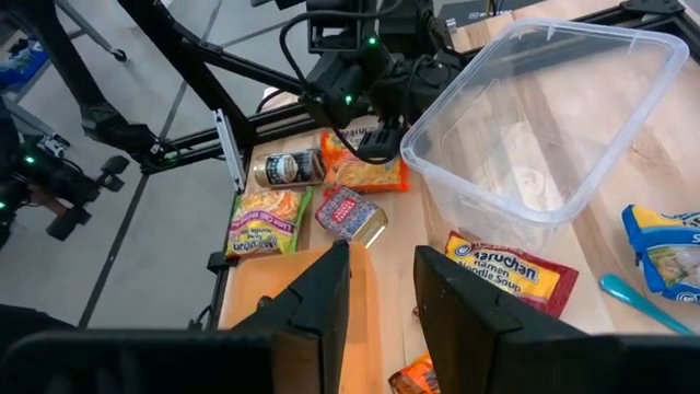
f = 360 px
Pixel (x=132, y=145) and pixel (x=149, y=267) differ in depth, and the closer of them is pixel (x=132, y=145).
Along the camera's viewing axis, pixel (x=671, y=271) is 0.34 m out.
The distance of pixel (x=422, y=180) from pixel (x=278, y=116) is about 0.35 m.
